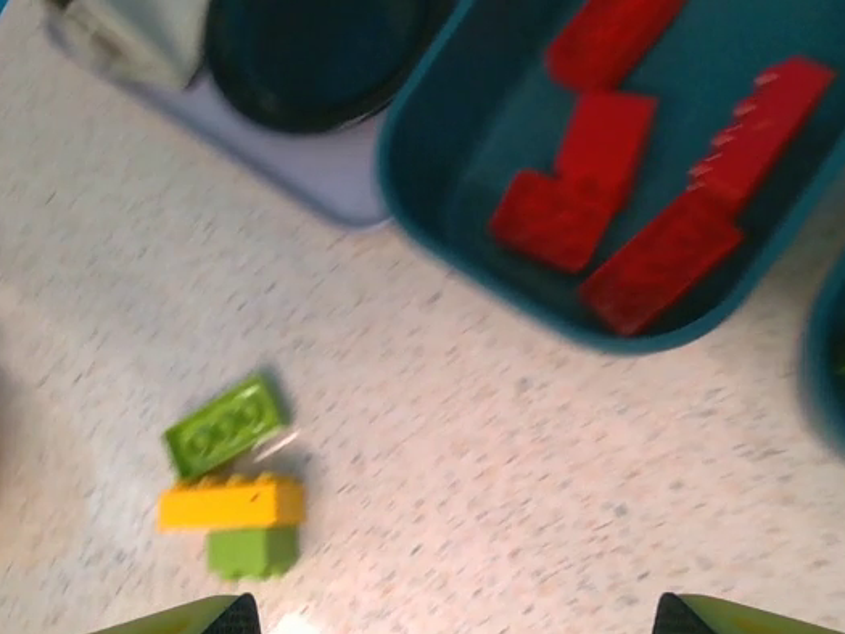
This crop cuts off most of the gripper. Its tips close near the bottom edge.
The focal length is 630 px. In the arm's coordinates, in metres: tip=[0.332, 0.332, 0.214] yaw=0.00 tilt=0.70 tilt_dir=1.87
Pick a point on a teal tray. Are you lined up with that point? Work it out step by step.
Teal tray: pixel (477, 131)
Going straight down, the gripper lands at: (561, 555)
Gap right in the picture ≈ -0.030 m
Gap up in the picture ≈ 0.203 m
Picture right, in the arm's axes = (cos(yaw), sin(yaw)) = (cos(0.00), sin(0.00)) = (1.000, 0.000)
Picture up, in the arm's axes = (-sin(yaw), cos(yaw)) = (0.000, 1.000)
Move = gap right * picture right + gap up * picture up = -0.030 * (1.000, 0.000) + 0.203 * (0.000, 1.000) = (-0.030, 0.203) m
Target = tip + move = (0.332, 0.332) + (-0.030, 0.203) = (0.302, 0.535) m
Length of the move = sqrt((-0.030)^2 + 0.203^2) = 0.205 m
Lined up (within 0.02 m)? 0.205 >= 0.02, so no
